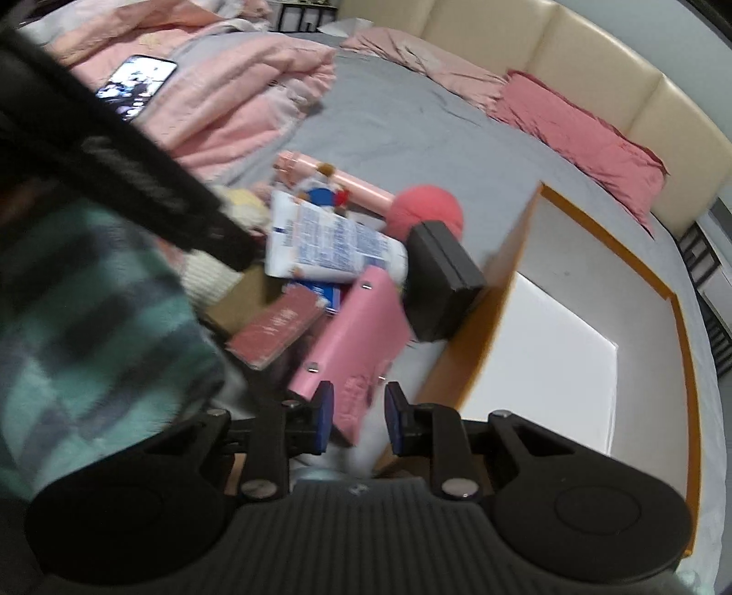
point (514, 449) depth from viewpoint - 7 centimeters
Euclidean point (544, 189)–point (241, 186) - 34 centimeters
point (557, 327) distance from viewpoint - 35 centimeters
viewer distance to point (174, 375) - 18 centimeters
